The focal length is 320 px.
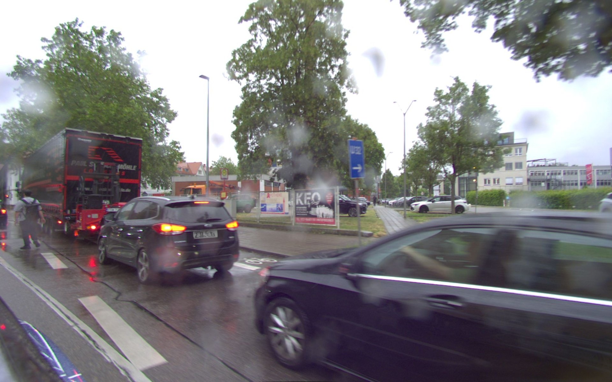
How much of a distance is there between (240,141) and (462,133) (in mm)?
13155

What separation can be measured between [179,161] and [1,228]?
13.4 m

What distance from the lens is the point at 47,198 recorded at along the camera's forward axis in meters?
10.9

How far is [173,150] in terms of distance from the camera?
28.7m

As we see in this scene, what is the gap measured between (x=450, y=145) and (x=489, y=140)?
2256 mm

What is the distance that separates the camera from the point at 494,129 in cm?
1936

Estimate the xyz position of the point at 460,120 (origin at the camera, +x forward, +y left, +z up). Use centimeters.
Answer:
(1963, -981, 418)

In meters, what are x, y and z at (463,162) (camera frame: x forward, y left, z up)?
(21.35, -10.87, 1.79)

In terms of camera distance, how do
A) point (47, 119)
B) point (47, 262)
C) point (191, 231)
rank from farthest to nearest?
point (47, 119)
point (47, 262)
point (191, 231)

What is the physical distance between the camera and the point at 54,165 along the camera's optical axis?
11191 millimetres

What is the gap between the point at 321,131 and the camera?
15.5 metres

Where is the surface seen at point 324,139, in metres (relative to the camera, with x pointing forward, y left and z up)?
(16.30, -1.18, 2.51)

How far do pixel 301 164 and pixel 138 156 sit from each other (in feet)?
26.7

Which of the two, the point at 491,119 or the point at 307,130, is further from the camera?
the point at 491,119

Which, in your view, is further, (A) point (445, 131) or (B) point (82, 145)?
(A) point (445, 131)

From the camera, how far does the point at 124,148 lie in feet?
41.6

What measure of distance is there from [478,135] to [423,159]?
375cm

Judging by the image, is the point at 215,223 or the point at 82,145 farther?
the point at 82,145

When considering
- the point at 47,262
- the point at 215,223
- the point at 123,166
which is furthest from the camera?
the point at 123,166

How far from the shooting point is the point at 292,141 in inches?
634

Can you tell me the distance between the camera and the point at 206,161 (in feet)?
62.3

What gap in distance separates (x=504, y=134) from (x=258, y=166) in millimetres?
15625

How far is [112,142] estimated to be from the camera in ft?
40.7
